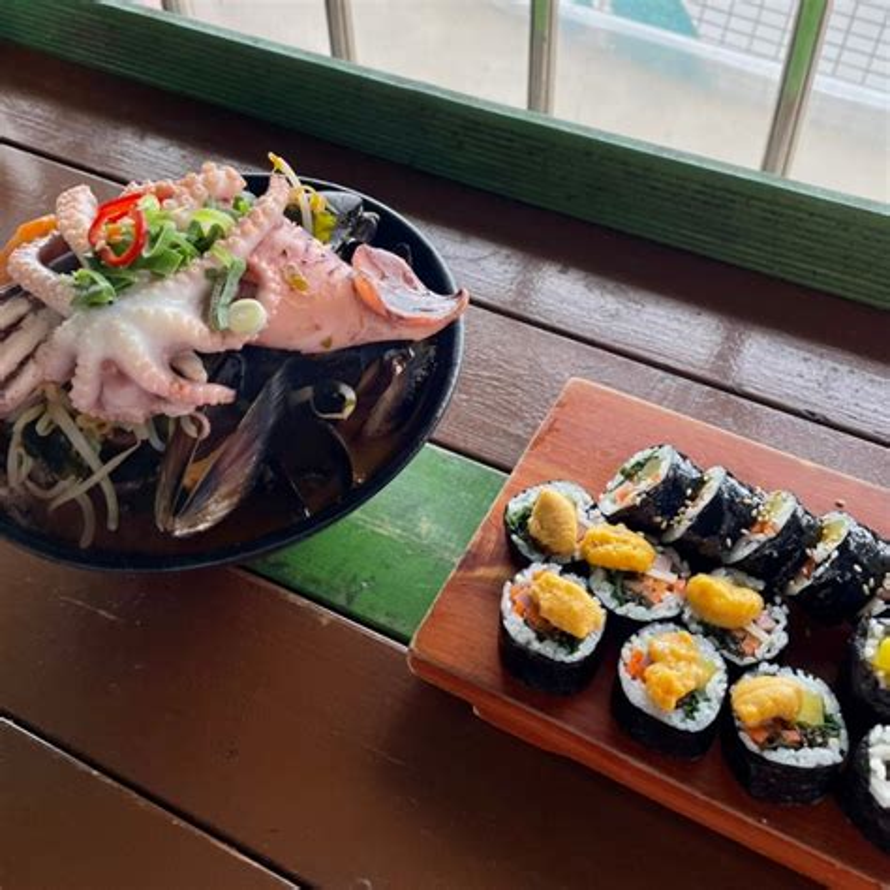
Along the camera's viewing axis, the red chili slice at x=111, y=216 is 59 centimeters out.
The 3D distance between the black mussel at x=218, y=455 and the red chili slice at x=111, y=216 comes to 9 centimeters.
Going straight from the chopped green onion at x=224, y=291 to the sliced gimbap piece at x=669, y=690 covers 21 centimeters.
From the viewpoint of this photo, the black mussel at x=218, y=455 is 59 centimeters away.
